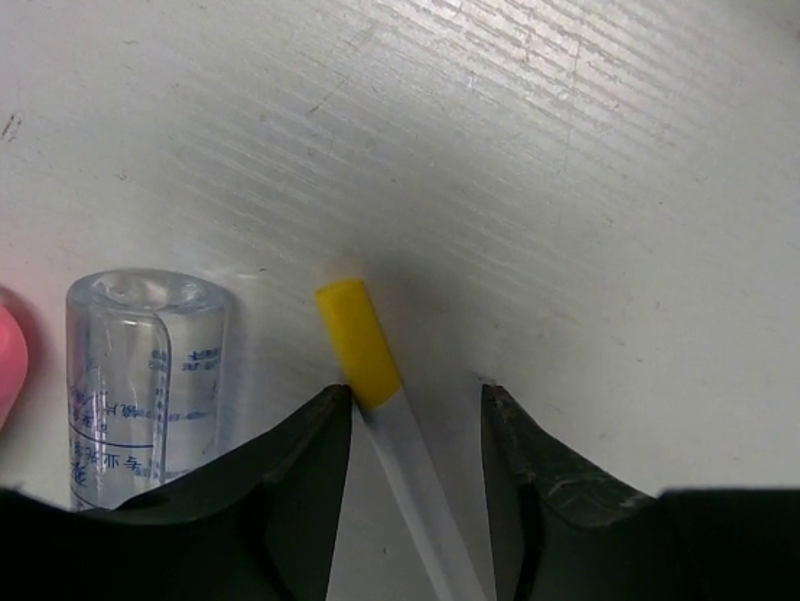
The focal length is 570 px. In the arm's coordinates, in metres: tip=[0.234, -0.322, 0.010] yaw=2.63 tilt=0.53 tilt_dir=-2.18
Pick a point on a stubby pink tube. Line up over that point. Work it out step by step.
Stubby pink tube: at (13, 370)
Spot straight below the gripper: (413, 395)
Error right in the image ≈ -0.095 m
Error up in the image ≈ 0.013 m
Image right, in the arm's axes = (cos(yaw), sin(yaw)) = (cos(2.63), sin(2.63)) = (-0.872, 0.490)
Image up, in the arm's axes = (-sin(yaw), cos(yaw)) = (-0.490, -0.872)
Move = error right * image right + error up * image up = -0.095 * (-0.872, 0.490) + 0.013 * (-0.490, -0.872) = (0.076, -0.058) m
Goal = tip + move = (0.234, -0.322) + (0.076, -0.058) = (0.310, -0.380) m
Distance to move = sqrt(0.076^2 + (-0.058)^2) = 0.096 m
Lined up before moving (within 0.02 m)? 0.096 >= 0.02, so no
